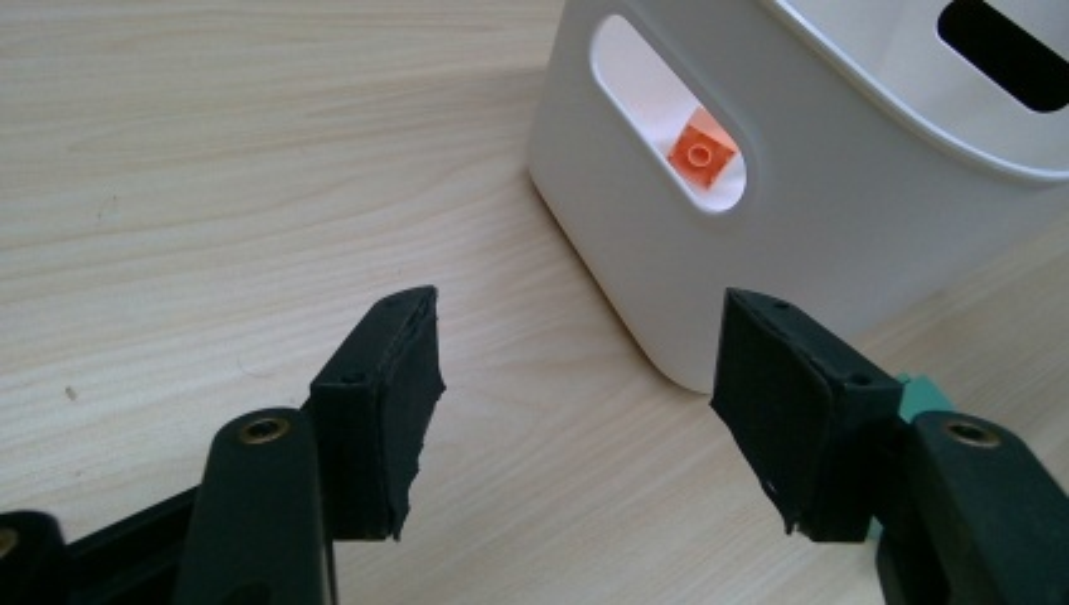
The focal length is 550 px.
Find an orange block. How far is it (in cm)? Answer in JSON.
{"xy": [702, 152], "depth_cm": 30.8}
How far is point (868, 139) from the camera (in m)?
0.129
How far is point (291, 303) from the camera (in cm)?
21.9
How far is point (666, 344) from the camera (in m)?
0.222
